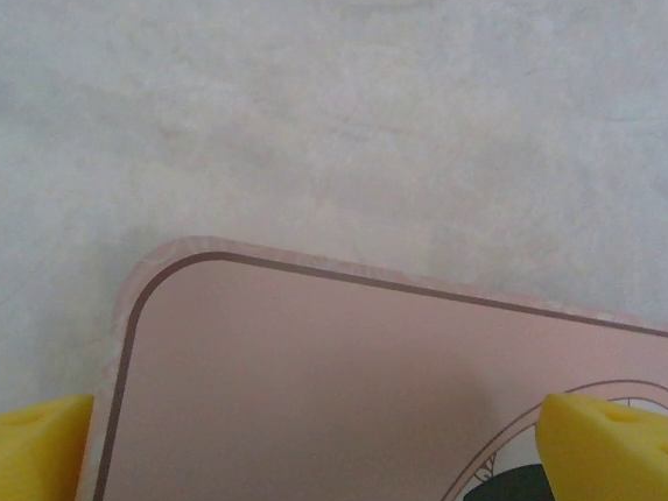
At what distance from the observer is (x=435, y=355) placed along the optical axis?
3.68 inches

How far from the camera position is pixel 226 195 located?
16.5 centimetres

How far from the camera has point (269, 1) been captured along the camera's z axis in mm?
172

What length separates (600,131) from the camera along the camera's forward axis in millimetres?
238

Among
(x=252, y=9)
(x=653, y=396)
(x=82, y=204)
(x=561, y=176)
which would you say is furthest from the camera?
(x=561, y=176)

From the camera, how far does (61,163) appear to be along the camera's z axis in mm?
144

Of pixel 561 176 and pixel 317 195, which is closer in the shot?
pixel 317 195

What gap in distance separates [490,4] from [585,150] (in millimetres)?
87

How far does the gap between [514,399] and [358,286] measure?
45 mm

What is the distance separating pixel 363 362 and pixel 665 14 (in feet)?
0.96

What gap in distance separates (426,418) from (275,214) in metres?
0.10

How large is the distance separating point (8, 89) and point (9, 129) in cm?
1.3

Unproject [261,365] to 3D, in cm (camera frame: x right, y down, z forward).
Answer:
(-1.2, 2.0, 7.9)

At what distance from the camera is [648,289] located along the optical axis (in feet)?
0.82

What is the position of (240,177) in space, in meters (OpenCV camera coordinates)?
(-0.034, -0.027, 0.167)

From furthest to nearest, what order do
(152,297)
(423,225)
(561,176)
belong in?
(561,176) > (423,225) > (152,297)

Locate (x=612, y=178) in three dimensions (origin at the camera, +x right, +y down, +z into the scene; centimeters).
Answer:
(14.5, -3.7, 24.1)

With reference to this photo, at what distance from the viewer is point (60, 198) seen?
0.14 m

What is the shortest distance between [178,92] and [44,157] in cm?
4.9

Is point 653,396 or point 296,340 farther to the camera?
point 653,396

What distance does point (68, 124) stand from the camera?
14.5cm

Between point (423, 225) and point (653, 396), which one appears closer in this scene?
point (653, 396)

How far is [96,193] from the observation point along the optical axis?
0.485 ft
